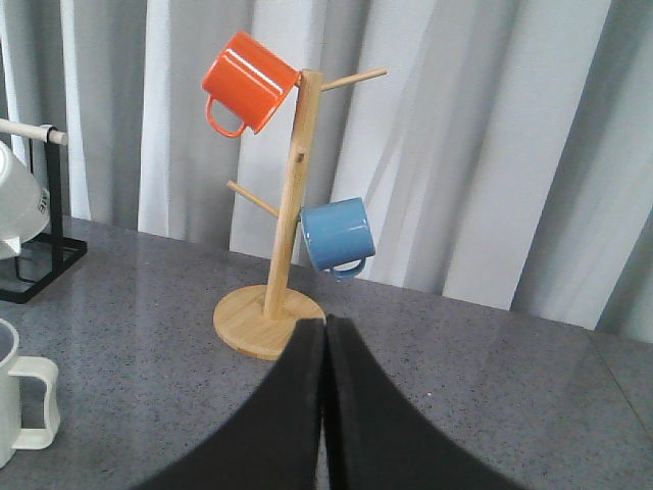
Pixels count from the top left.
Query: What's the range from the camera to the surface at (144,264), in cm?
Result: ~64.6cm
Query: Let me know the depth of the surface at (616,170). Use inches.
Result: ~23.3in
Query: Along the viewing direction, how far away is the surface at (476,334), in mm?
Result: ~632mm
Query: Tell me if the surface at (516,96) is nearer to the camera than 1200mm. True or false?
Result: True
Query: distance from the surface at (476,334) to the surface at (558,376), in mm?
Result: ~101mm
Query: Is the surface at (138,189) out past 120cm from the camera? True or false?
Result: False
